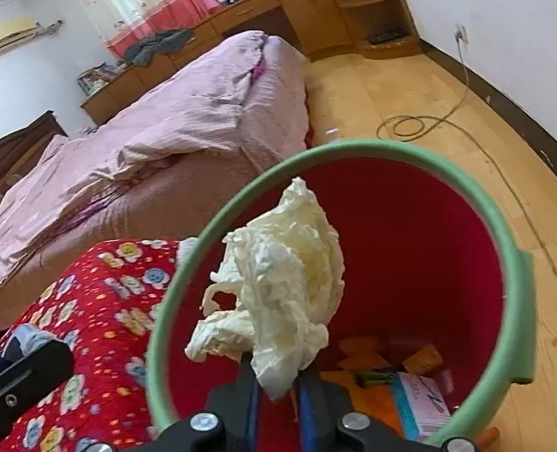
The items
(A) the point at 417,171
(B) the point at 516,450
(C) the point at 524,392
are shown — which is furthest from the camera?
(C) the point at 524,392

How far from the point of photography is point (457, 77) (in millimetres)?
1531

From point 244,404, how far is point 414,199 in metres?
0.203

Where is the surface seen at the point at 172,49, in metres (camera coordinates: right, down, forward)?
(-0.946, -1.643, 2.781)

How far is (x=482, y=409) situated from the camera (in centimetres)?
10.6

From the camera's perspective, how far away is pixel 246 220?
0.933 feet

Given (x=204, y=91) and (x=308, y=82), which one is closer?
(x=204, y=91)

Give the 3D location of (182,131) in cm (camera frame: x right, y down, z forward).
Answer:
(-23.2, -23.5, 80.4)

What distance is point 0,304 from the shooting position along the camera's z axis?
1279 millimetres

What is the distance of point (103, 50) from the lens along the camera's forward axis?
10.110ft

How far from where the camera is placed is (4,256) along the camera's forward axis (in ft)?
4.031

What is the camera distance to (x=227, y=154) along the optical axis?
0.798 m

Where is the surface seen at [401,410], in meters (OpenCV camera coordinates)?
(0.120, 0.173, 0.282)

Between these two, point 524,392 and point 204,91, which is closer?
point 524,392

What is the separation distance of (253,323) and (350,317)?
28.0 cm

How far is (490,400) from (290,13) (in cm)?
304.4

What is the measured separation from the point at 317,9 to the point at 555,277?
8.511ft

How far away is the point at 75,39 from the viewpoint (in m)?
2.964

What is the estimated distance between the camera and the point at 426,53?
1899mm

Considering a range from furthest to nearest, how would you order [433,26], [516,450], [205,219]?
[433,26]
[205,219]
[516,450]

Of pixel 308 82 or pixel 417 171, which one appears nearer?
pixel 417 171

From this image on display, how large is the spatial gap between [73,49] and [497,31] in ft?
12.932

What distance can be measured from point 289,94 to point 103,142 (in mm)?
1003
